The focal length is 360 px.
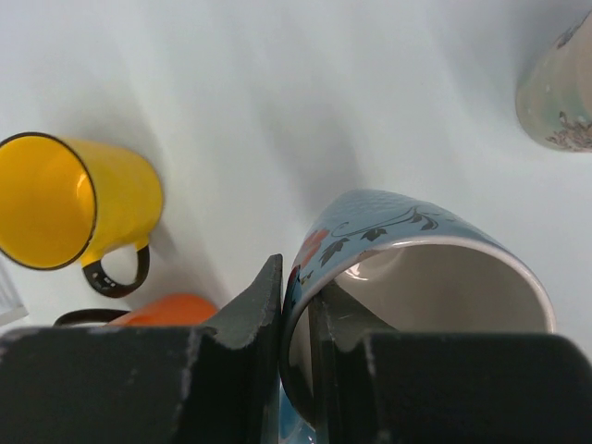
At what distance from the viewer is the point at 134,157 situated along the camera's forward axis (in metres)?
0.280

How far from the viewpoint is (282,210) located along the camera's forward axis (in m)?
0.284

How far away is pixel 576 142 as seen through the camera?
7.99 inches

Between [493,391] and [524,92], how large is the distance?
25.8 centimetres

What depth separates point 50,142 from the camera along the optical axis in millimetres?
228

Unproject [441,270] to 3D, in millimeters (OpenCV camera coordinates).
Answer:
(64, 21, 163)

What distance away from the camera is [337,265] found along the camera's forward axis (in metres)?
0.103

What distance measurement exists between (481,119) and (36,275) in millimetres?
402

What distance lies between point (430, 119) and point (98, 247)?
0.241 m

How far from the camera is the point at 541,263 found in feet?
0.829

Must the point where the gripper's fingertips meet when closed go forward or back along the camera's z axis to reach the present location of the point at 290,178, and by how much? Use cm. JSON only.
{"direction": "forward", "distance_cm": 13.0}

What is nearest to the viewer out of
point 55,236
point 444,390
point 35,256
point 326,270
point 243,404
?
point 444,390

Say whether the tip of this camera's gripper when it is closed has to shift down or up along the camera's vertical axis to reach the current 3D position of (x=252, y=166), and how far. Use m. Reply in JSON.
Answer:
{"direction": "up", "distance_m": 0.063}

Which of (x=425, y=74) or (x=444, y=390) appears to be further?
(x=425, y=74)

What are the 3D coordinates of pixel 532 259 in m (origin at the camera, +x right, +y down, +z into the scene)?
(0.164, 0.025, 0.253)

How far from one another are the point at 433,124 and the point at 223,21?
0.177 meters

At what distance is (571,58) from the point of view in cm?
17.3

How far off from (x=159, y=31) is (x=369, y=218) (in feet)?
0.857

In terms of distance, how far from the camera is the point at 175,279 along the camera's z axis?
0.308 metres

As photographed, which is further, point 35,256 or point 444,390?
point 35,256

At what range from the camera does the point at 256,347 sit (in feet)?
0.203

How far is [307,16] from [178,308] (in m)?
0.238

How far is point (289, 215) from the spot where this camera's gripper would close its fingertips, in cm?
13.6

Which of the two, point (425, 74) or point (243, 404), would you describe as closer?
point (243, 404)

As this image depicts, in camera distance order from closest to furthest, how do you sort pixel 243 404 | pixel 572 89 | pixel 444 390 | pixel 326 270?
pixel 444 390
pixel 243 404
pixel 326 270
pixel 572 89

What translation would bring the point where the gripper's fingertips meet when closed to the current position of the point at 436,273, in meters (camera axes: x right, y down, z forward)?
(0.064, 0.006, 0.018)

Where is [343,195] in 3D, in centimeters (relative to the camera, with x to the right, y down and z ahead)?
(2.9, -2.0, 24.6)
